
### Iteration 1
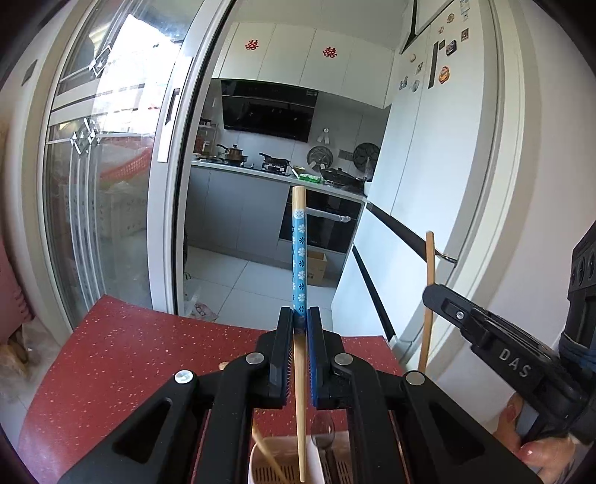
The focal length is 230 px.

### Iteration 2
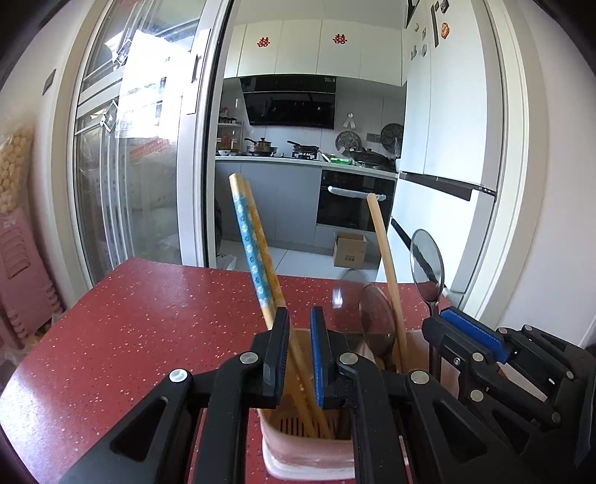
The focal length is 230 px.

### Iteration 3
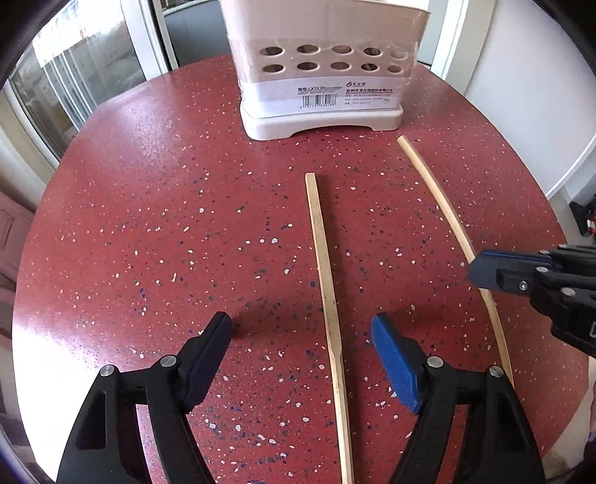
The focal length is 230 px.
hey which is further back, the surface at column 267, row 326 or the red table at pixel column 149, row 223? That would be the red table at pixel column 149, row 223.
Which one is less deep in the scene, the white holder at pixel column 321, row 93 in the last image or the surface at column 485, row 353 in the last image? It looks like the surface at column 485, row 353 in the last image is nearer.
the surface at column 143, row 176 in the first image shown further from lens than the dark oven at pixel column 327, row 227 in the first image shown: no
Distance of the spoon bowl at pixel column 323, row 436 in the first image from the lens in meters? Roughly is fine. It's roughly 0.2 m from the lens.
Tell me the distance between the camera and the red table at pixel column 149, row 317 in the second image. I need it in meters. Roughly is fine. Estimated at 0.3 m.
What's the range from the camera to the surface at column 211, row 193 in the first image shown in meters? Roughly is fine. Depth: 1.8 m.
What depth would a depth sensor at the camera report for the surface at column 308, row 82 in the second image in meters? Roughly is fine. Roughly 1.6 m from the viewpoint.
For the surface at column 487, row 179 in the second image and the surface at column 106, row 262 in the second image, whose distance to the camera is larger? The surface at column 106, row 262 in the second image lies farther out.
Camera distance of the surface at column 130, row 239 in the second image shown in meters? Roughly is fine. 0.6 m.
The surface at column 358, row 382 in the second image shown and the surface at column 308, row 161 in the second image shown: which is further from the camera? The surface at column 308, row 161 in the second image shown is more distant.
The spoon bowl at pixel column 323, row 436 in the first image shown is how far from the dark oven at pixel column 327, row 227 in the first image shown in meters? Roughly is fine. That's roughly 1.7 m.
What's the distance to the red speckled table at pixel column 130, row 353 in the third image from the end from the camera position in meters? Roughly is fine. That's 0.3 m.
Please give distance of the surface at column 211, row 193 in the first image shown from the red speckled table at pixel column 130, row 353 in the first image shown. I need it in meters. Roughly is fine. I get 1.7 m.
